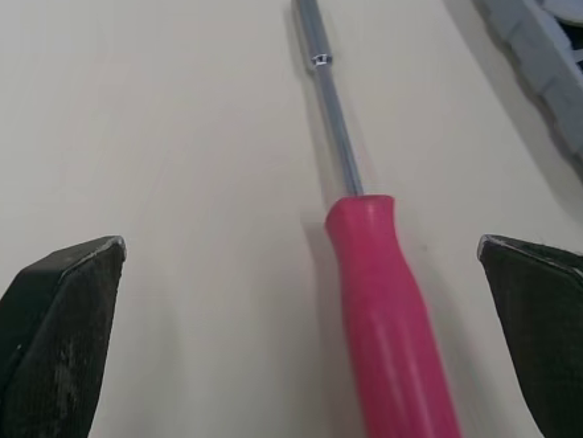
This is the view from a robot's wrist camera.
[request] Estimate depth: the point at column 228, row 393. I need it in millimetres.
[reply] 134 mm
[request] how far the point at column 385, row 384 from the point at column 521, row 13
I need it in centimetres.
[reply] 14.0 cm
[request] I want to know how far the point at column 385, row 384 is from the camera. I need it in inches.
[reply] 4.9 in
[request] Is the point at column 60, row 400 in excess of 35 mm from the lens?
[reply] Yes
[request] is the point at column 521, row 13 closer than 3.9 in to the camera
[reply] No
